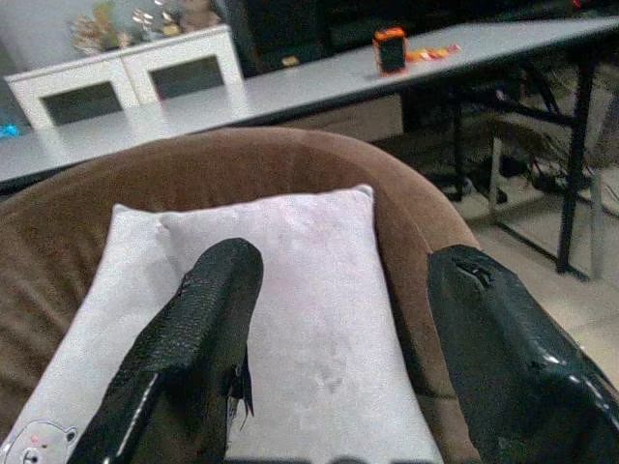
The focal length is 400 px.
Q: Please report the distance between the lens and the spot at pixel (215, 37). Give it in centimeters. Format: JSON
A: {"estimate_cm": 132.0}
Q: Is the spot at pixel (108, 350) at a shallower depth than the spot at pixel (210, 254)? Format: JSON
A: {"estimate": false}
Q: What's the distance to the spot at pixel (593, 246) from the camera position? Give it in centimeters. Format: JSON
A: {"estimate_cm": 120.7}
Q: How much larger is the depth of the spot at pixel (558, 54) than that of the spot at pixel (338, 445)? Give it in centimeters. Format: JSON
A: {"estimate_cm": 57.3}
Q: Is the spot at pixel (196, 282) less than 3 cm out from the lens? Format: JSON
A: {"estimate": false}
Q: Distance from the spot at pixel (338, 445) to the spot at pixel (558, 54)? Give it in centimeters. Format: JSON
A: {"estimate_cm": 101.4}
